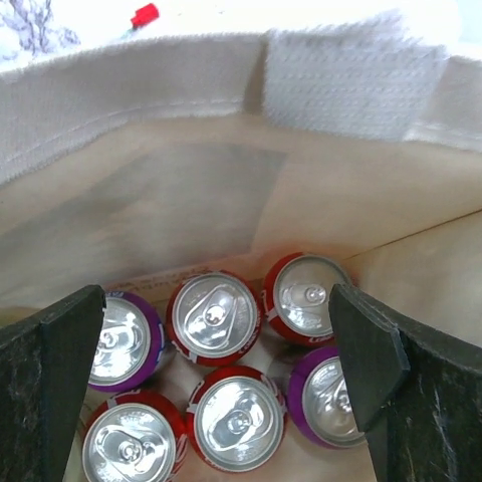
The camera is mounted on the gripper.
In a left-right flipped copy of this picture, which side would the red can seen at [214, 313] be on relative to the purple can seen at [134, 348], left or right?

left

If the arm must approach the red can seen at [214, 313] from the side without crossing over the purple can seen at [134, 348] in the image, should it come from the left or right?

right

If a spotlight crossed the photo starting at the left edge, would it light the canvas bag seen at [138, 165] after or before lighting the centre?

before

